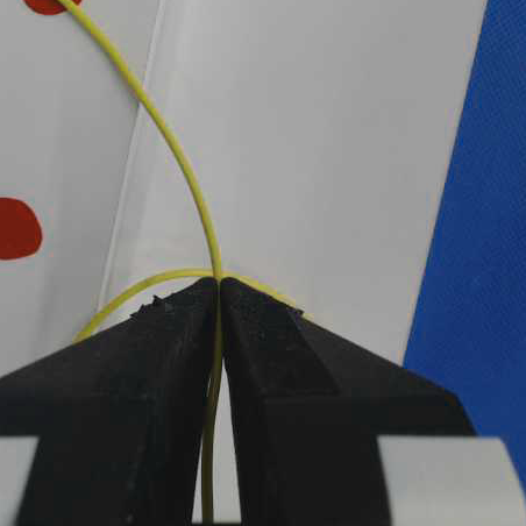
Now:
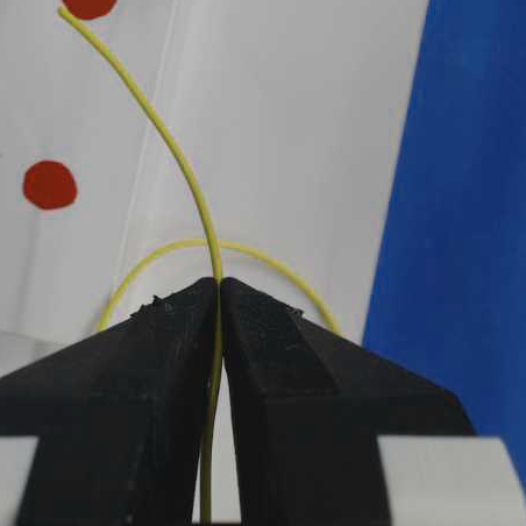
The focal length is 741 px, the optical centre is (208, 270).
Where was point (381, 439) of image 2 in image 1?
on the gripper
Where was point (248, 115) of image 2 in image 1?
[259, 126]
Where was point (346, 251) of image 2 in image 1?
[377, 293]
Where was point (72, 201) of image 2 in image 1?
[36, 249]
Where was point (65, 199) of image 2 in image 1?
[27, 247]
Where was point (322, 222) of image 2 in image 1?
[349, 258]
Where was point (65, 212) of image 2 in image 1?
[28, 261]
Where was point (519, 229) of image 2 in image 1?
out of view
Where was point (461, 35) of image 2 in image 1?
out of view
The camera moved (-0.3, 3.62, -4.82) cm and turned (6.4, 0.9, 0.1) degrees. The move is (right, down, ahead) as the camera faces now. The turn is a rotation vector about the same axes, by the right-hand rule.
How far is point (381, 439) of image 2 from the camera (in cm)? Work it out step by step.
In image 1: it moves with the camera, so can't triangulate
Estimated depth ~ 7.1 cm
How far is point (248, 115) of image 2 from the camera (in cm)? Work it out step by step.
In image 1: (259, 126)
Lens distortion: small
With the camera's turn undone = (259, 126) rotated by (-6.4, -0.9, -0.1) degrees = (246, 210)
Parallax in y = 210 - 115 = 95 px
Pixels from centre = 210 - 270 = -60 px
Depth = (focal length * move down - pixels from centre * move ahead) / parallax = (741 * 3.62 - (-60) * (-4.82)) / 95 = (2682.42 - 289.2) / 95 = 2393.22 / 95 = 25.2 cm
